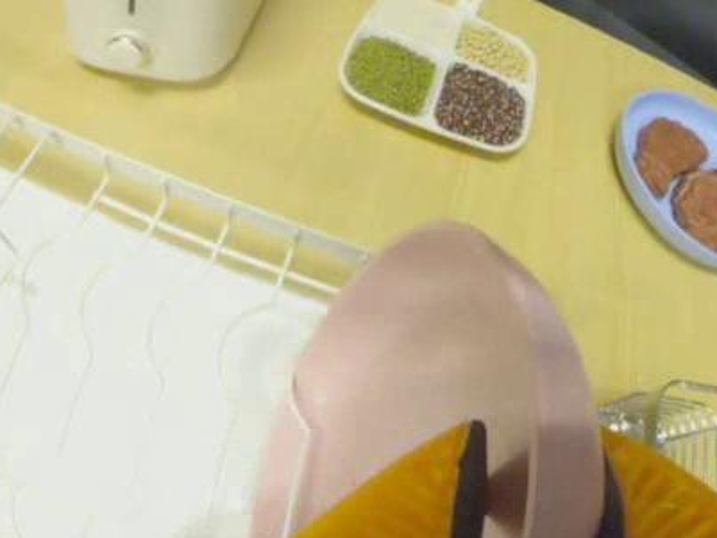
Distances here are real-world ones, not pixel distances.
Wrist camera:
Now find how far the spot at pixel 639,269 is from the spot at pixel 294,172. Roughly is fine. 266 millimetres
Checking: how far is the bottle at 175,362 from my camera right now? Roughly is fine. not in this picture
